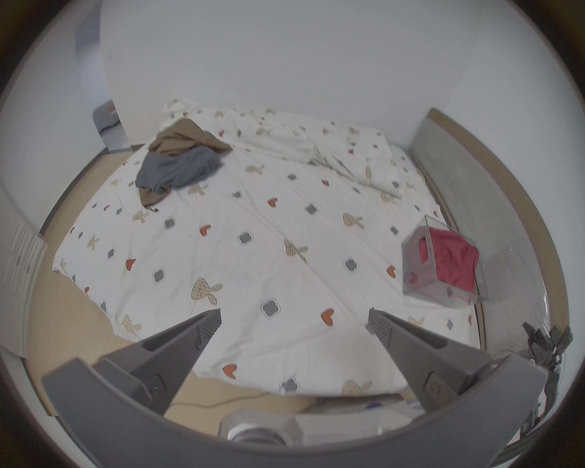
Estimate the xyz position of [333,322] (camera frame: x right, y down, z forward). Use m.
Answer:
(0.103, 0.223, 0.364)

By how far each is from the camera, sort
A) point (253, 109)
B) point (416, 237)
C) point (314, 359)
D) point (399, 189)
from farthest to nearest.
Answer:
point (253, 109) → point (399, 189) → point (416, 237) → point (314, 359)

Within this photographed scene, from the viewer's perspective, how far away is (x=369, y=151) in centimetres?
79.1

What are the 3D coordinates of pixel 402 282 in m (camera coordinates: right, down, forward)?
(0.355, 0.155, 0.439)

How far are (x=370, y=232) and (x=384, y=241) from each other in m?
0.065

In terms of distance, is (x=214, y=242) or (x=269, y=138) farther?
(x=269, y=138)

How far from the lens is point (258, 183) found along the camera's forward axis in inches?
24.07

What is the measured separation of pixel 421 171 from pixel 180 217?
55.60 inches

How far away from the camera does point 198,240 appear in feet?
1.476

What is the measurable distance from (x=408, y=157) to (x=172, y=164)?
1467 mm

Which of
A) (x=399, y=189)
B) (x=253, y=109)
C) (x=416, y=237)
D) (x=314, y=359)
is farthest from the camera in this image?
(x=253, y=109)

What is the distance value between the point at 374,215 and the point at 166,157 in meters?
0.849

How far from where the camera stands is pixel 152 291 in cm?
34.3

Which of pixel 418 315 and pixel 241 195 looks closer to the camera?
pixel 418 315

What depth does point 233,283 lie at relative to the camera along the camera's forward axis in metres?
0.395

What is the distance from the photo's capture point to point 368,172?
64.2 centimetres

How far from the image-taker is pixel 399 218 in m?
0.591

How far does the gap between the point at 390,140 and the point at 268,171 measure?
1.055 m

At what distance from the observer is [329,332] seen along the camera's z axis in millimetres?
350

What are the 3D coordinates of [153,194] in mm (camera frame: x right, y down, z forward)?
(-571, -167, 509)

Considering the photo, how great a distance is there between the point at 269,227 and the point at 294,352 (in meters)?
0.360

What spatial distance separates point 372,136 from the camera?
884 millimetres

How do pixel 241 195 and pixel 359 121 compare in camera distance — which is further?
pixel 359 121
